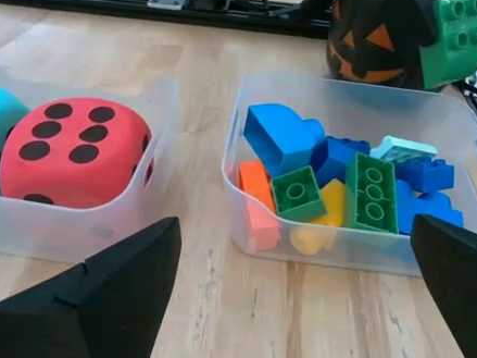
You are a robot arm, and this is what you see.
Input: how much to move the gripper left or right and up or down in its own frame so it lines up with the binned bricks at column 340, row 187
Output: 0.051 meters to the right, 0.053 meters down.
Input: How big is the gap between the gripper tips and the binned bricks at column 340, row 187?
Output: 0.171 meters.
